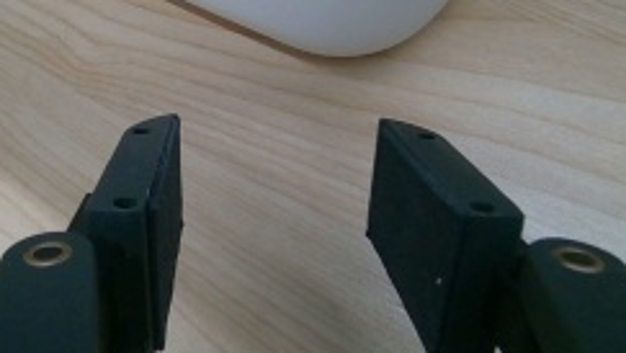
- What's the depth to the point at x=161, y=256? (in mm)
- roughly 81 millimetres
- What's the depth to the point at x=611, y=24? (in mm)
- roughly 175 millimetres
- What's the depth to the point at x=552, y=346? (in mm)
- roughly 67 millimetres
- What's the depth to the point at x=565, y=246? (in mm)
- roughly 78 millimetres
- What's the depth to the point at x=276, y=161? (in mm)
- roughly 160 millimetres
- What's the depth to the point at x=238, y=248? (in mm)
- roughly 150 millimetres
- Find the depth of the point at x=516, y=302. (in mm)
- roughly 78 millimetres
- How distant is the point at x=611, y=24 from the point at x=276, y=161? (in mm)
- roughly 106 millimetres
